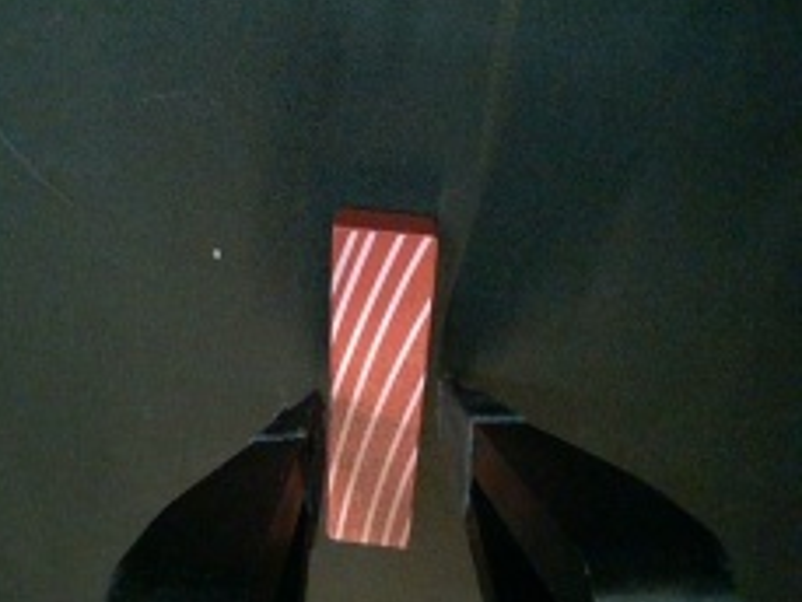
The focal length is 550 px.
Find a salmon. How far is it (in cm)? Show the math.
Position in the image: (386, 323)
Opposite edges: (332, 378), (426, 380)
Size in pixels = √((426 − 332)² + (380 − 378)²) = 94 px
Actual size ≈ 2.2 cm
Distance = focal length × actual size / size in pixels = 550 × 2.2 / 94 = 12.9 cm
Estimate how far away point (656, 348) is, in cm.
13.3
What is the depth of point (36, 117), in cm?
13.3
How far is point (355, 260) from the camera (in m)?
0.123
